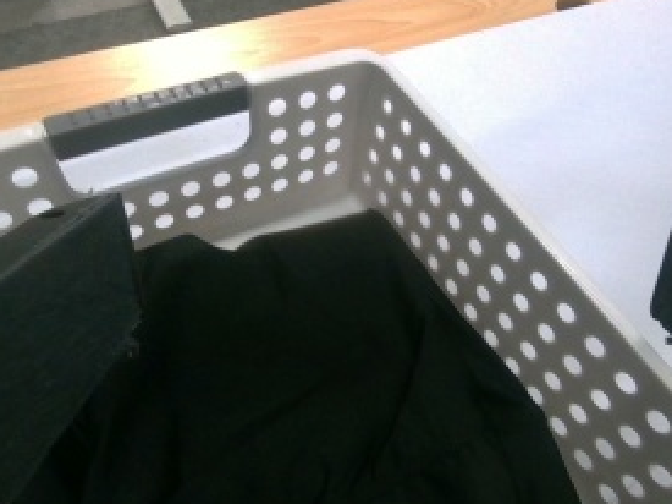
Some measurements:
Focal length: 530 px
the surface at (311, 478) camera distance (cm) = 19
distance between the surface at (661, 30) and the surface at (504, 392) (cm) = 40
depth to the surface at (382, 338) (cm) = 22
distance between the surface at (350, 148) and the surface at (311, 478) (cm) = 16
